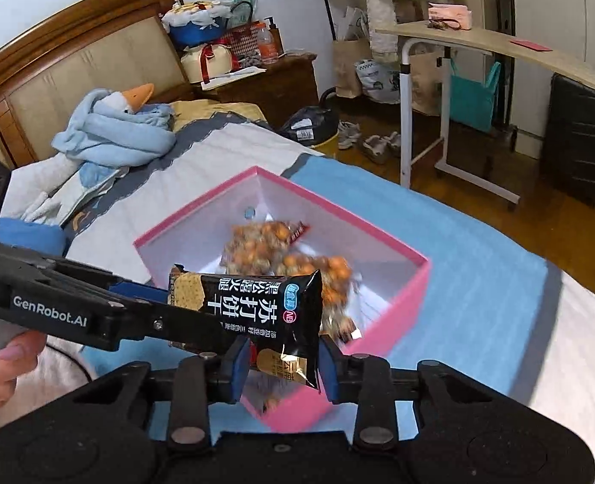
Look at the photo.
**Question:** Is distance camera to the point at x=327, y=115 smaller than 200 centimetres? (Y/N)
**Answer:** Y

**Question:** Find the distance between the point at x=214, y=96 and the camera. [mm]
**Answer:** 1001 millimetres

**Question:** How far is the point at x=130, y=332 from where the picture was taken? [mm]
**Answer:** 124 millimetres

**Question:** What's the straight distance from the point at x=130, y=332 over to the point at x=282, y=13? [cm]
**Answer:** 166.6 centimetres

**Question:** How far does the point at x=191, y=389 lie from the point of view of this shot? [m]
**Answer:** 0.074 metres

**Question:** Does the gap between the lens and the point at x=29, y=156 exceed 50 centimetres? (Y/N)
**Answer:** Y

